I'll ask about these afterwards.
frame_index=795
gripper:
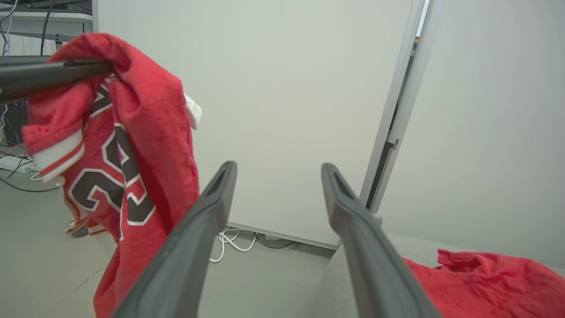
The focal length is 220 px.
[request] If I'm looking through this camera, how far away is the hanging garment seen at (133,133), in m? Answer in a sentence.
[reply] Looking through the camera, the hanging garment seen at (133,133) is about 0.125 m away.
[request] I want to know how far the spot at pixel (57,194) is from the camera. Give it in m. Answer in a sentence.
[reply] The depth of the spot at pixel (57,194) is 0.957 m.
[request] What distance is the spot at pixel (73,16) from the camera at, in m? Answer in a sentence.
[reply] In this image, the depth of the spot at pixel (73,16) is roughly 0.722 m.
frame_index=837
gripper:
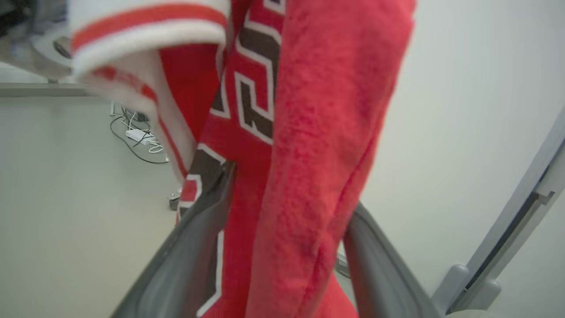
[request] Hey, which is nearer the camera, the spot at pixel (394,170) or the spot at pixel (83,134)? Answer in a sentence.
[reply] Between the spot at pixel (83,134) and the spot at pixel (394,170), the nearer to the camera turns out to be the spot at pixel (394,170).
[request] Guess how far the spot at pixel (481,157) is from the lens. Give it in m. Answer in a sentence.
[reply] By my estimate, the spot at pixel (481,157) is 0.485 m from the camera.
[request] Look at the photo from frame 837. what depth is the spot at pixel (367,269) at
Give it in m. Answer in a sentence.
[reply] The depth of the spot at pixel (367,269) is 0.062 m.
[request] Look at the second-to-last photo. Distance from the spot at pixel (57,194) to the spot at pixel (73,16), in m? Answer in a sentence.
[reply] Measured in 3D, the distance from the spot at pixel (73,16) to the spot at pixel (57,194) is 0.773 m.
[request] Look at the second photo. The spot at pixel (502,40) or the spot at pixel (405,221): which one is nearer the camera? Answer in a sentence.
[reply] Between the spot at pixel (502,40) and the spot at pixel (405,221), the one that comes first in depth is the spot at pixel (502,40).
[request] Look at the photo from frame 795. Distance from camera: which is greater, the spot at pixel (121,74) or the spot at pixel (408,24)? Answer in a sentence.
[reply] Looking at the spot at pixel (121,74) and the spot at pixel (408,24), the one further back is the spot at pixel (408,24).
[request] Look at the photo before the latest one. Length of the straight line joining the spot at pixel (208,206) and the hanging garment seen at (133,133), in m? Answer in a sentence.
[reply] A string stretched from the spot at pixel (208,206) to the hanging garment seen at (133,133) would measure 0.083 m.
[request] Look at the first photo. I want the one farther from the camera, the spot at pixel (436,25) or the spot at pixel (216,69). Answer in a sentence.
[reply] Out of the spot at pixel (436,25) and the spot at pixel (216,69), the one further from the camera is the spot at pixel (216,69).
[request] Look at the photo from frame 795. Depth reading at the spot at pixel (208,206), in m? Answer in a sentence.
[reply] Relative to the camera, the spot at pixel (208,206) sits at a depth of 0.079 m.
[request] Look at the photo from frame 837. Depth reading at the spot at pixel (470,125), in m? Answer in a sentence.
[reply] The distance from the camera to the spot at pixel (470,125) is 0.483 m.
